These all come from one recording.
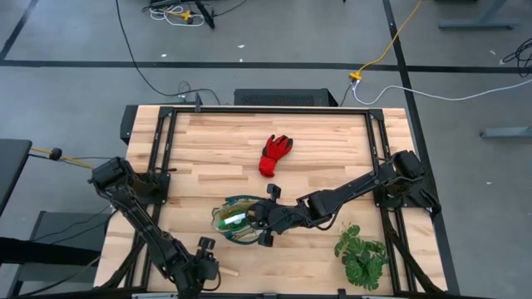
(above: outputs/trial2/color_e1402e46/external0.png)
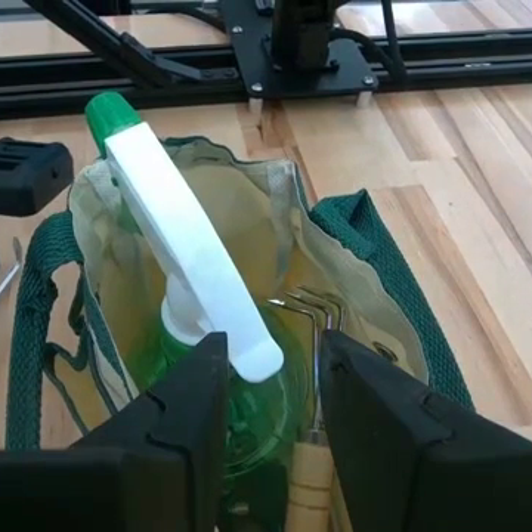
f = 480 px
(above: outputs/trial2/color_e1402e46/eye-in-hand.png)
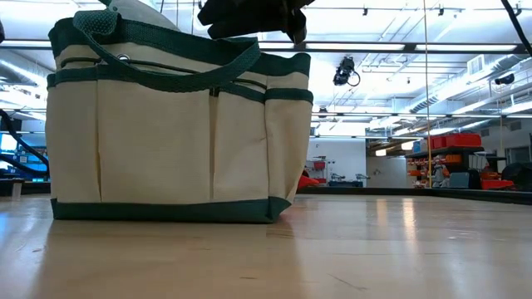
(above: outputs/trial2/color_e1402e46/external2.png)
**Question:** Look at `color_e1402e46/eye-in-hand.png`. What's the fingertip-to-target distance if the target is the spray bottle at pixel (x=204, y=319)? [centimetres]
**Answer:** 3.1 cm

